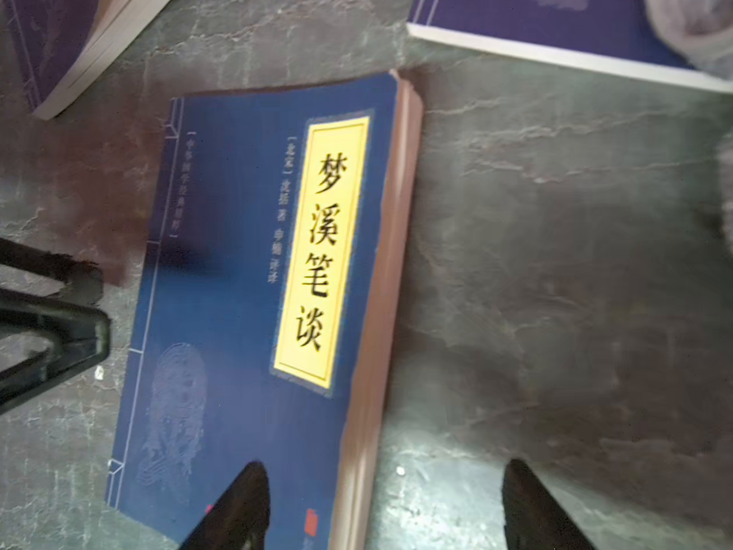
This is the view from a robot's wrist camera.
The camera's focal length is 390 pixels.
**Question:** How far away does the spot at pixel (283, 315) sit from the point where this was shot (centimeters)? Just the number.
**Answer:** 16.0

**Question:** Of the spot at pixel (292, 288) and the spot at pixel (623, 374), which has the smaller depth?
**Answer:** spot at pixel (623, 374)

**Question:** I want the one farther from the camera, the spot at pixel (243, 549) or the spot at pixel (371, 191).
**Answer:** spot at pixel (371, 191)

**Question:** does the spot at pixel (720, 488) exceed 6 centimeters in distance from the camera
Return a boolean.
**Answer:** True

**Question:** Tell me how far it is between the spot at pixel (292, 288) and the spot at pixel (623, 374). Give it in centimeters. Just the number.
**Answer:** 12.2

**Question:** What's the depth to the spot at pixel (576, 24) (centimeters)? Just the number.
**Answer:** 12.8

